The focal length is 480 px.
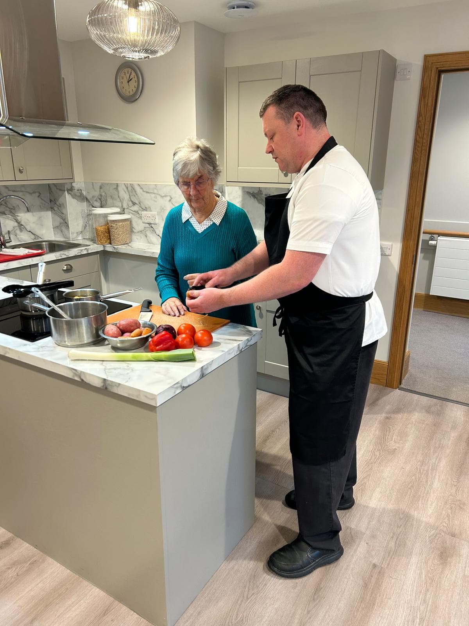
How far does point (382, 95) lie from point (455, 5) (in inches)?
23.8

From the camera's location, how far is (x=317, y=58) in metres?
2.76

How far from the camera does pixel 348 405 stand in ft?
5.54

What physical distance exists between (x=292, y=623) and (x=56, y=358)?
1.21 metres

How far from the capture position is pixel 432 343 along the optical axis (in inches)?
170

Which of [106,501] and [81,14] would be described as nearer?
[106,501]

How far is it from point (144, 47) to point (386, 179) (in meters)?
1.78

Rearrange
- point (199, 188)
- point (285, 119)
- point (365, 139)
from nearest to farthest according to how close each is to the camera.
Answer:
point (285, 119)
point (199, 188)
point (365, 139)

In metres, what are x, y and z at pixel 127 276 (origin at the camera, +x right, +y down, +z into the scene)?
(-0.88, -0.30, 3.92)

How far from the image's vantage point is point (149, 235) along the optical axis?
3.95 metres

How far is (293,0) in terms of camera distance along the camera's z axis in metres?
2.79

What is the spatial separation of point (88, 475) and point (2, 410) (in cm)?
48

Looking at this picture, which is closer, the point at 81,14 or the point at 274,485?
the point at 274,485

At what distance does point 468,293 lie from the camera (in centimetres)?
498

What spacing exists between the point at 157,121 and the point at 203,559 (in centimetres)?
298

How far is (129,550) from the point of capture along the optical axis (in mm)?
1610

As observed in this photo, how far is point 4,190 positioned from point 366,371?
3286 mm

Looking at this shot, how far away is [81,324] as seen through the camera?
62.9 inches

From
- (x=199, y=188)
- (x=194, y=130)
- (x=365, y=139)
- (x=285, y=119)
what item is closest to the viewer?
(x=285, y=119)

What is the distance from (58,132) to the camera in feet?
4.81

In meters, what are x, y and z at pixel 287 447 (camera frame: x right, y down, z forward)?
(0.30, 0.75, 2.68)

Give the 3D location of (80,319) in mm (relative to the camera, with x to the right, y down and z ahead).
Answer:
(-515, 23, 1592)

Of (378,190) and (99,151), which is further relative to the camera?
(99,151)
